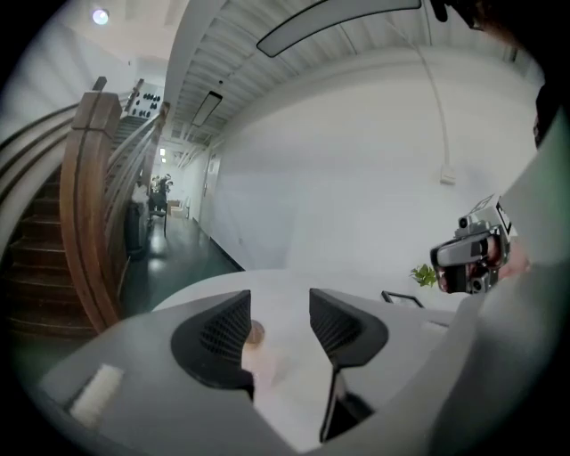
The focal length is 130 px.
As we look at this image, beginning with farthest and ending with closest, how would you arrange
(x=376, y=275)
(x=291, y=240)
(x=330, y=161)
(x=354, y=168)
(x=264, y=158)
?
1. (x=264, y=158)
2. (x=291, y=240)
3. (x=330, y=161)
4. (x=354, y=168)
5. (x=376, y=275)

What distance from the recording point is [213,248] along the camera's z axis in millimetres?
2264

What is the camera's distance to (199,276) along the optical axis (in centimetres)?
138.1

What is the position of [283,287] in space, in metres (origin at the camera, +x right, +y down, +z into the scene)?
(0.003, 0.189, 0.390)

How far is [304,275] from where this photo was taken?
1.552 ft

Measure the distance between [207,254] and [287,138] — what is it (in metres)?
2.001

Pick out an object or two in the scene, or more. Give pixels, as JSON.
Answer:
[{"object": "bottle", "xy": [256, 337]}]

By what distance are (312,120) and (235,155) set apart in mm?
1430

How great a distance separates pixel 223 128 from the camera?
8.464ft

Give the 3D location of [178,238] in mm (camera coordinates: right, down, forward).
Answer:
(-2117, 256, 2325)

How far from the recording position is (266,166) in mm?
1416

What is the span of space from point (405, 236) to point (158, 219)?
5041 mm

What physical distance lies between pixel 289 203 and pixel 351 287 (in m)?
0.876

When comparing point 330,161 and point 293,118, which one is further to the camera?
point 293,118

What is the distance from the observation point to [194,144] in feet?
10.379

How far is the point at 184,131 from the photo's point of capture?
8.344 feet

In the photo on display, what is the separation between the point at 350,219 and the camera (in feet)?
2.708

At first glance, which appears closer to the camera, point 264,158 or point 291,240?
point 291,240
